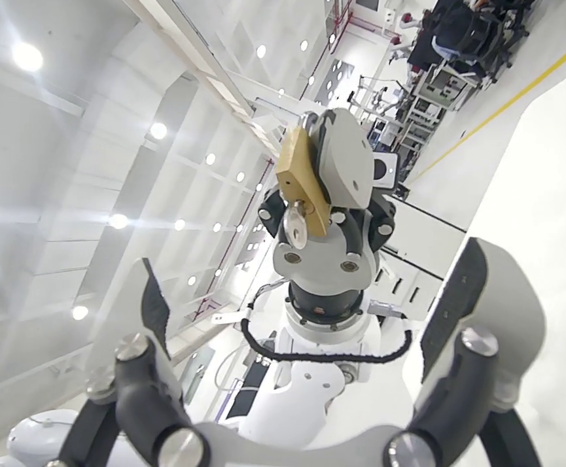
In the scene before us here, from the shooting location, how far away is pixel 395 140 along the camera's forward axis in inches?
236.71

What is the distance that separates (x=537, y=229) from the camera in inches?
15.24

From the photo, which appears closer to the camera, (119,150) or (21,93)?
(21,93)

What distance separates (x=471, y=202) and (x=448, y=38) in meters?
2.382

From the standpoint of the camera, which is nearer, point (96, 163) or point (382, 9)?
point (96, 163)

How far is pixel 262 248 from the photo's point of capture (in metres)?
7.180

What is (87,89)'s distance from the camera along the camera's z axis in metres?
3.659

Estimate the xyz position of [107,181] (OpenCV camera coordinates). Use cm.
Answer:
(-236.6, -71.7, 419.8)

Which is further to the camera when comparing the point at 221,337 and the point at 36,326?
the point at 221,337

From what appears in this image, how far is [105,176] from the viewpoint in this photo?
4.135m

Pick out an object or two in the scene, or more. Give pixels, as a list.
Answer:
- silver key (296, 225)
- brass padlock (301, 173)

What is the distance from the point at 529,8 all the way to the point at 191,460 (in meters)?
5.162

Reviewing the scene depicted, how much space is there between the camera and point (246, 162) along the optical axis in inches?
279.50

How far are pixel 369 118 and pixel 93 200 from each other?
5058mm

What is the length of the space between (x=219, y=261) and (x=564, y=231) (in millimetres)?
7255

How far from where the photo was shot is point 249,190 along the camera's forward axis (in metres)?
7.314

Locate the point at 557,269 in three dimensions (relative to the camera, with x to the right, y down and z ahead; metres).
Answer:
(0.293, 0.038, 0.319)

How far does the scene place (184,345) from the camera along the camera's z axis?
22.806ft
